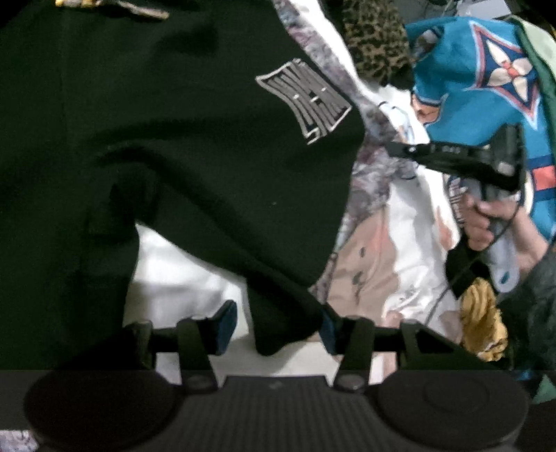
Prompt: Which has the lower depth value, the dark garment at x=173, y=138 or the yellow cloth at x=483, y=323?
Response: The dark garment.

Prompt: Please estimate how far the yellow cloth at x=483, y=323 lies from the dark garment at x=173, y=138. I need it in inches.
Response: That's roughly 23.2 inches.

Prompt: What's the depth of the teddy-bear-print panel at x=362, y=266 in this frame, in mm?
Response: Roughly 241 millimetres from the viewpoint.

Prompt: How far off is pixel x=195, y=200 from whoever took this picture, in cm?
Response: Its depth is about 13.6 centimetres.

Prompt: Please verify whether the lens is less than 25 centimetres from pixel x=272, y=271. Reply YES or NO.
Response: YES

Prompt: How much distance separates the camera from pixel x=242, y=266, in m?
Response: The camera is 0.152 metres from pixel x=242, y=266.

